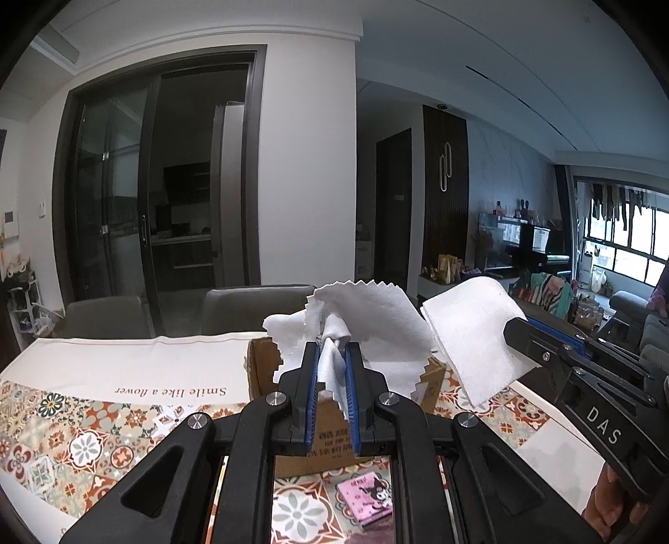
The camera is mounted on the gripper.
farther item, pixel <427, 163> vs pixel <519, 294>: Pixel <427, 163>
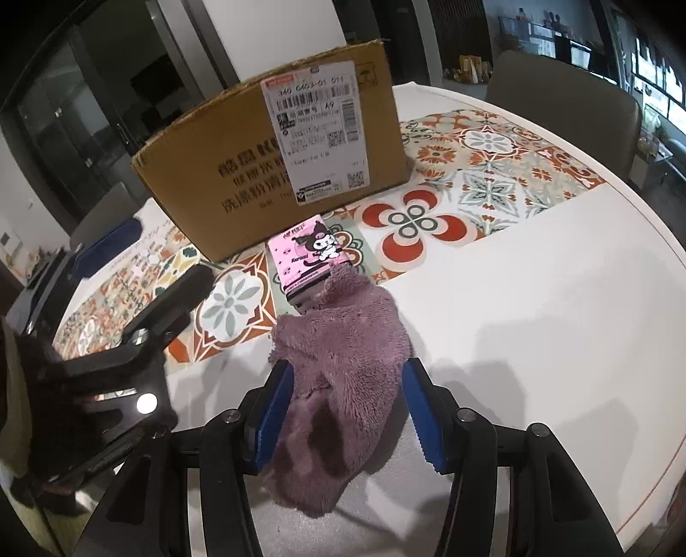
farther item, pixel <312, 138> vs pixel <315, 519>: Pixel <312, 138>
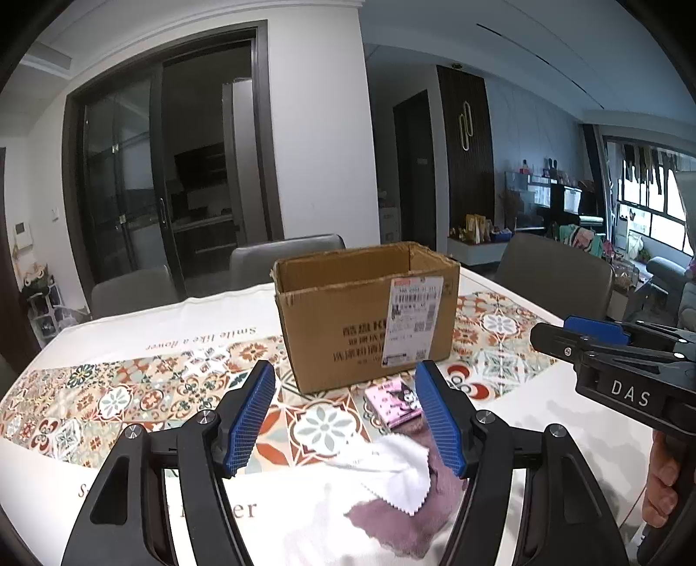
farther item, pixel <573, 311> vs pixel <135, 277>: Pixel <135, 277>
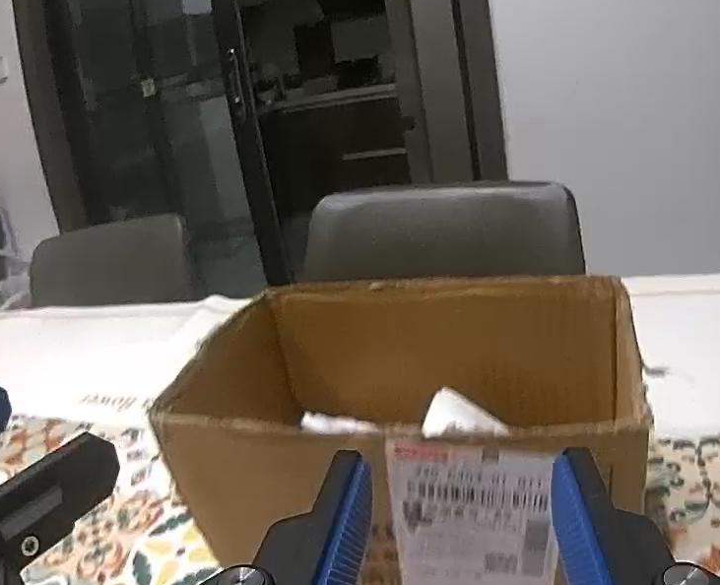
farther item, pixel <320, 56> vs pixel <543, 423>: Pixel <320, 56>
